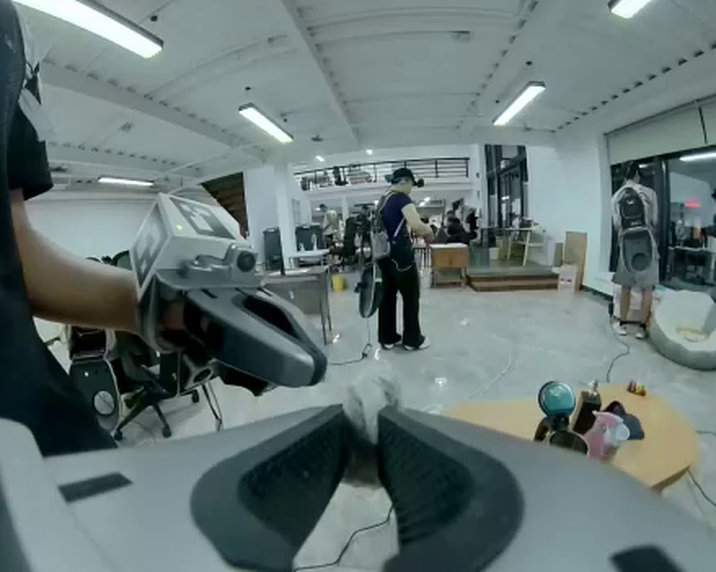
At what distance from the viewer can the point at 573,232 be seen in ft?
11.163

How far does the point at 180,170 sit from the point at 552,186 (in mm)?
7254

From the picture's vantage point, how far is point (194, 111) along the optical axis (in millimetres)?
2445

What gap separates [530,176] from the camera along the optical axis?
4.302m

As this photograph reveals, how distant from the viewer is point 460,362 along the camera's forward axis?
1.947 m

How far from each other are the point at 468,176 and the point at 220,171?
5.144 metres

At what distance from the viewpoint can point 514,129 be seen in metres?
3.567

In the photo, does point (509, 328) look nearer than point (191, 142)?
Yes

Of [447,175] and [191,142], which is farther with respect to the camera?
[447,175]

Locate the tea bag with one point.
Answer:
[369, 398]

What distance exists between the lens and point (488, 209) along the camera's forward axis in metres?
4.749

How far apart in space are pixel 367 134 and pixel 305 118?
1290 millimetres

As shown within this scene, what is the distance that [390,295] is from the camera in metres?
2.230

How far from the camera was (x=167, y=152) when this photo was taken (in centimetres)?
332.3

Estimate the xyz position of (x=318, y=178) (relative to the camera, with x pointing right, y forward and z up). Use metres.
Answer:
(-0.816, 4.824, 2.213)

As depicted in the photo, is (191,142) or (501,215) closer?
(191,142)

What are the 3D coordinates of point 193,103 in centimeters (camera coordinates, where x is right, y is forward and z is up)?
(-198.7, 226.0, 218.0)

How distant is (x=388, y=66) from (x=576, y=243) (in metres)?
4.009
